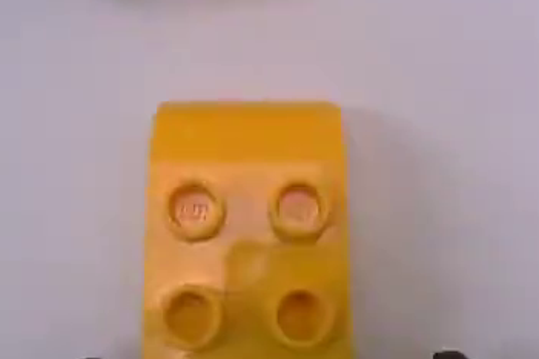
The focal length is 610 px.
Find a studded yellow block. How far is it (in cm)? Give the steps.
Location: (248, 316)
Edges: (145, 281), (347, 281)
Size in pixels = 347 - 145 = 202 px
True size: about 2.9 cm
Distance from the camera = focal length * true size / size in pixels = 610 * 2.9 / 202 = 8.8 cm
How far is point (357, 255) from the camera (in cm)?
11.4
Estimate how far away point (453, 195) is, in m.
0.117
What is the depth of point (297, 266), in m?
0.086
